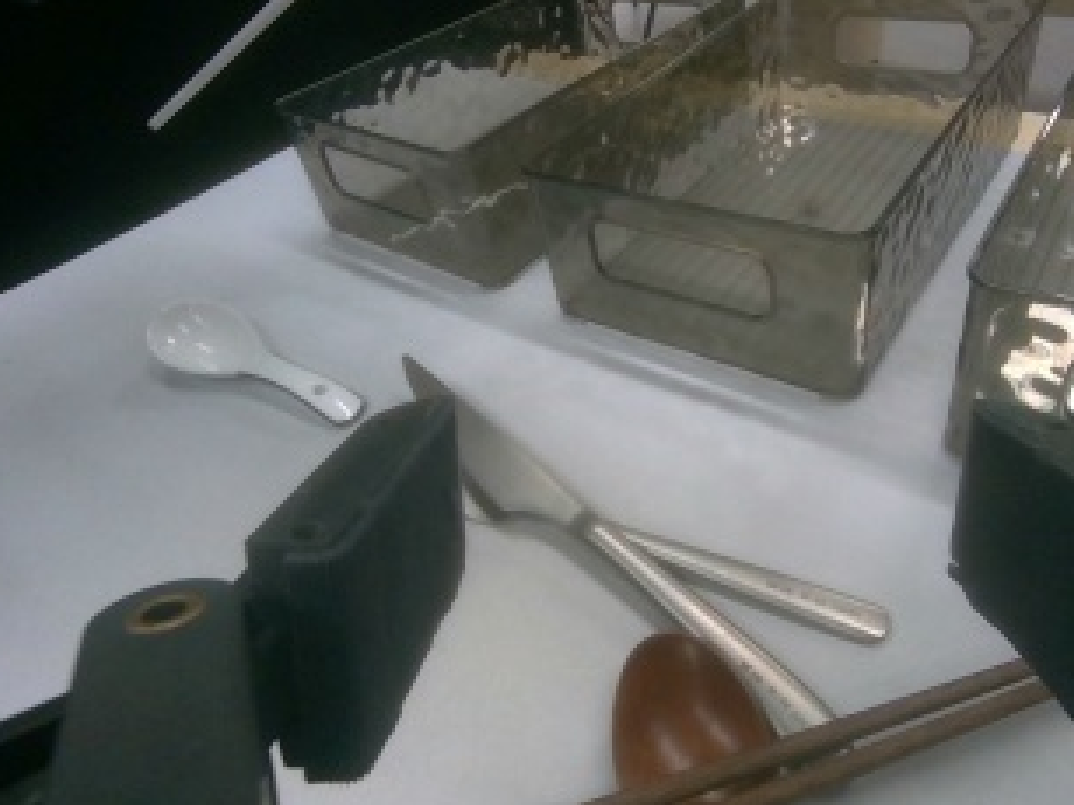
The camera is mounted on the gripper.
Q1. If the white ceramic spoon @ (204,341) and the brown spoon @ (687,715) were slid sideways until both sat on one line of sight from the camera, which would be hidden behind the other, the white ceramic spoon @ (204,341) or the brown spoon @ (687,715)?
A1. the white ceramic spoon

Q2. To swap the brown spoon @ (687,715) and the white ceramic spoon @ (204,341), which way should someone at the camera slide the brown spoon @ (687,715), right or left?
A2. left

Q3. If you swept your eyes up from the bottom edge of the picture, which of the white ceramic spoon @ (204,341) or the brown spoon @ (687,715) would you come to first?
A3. the brown spoon

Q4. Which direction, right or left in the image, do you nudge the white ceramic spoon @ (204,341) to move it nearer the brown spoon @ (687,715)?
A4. right

